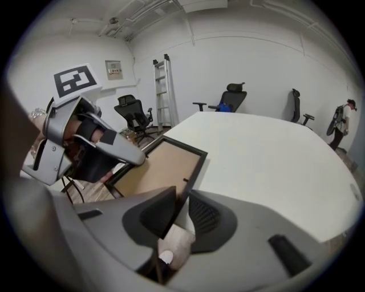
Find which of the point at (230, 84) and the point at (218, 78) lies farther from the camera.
the point at (218, 78)

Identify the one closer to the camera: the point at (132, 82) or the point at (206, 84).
the point at (206, 84)

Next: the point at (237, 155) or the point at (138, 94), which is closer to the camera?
the point at (237, 155)

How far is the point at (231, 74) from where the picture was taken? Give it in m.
approximately 1.36 m

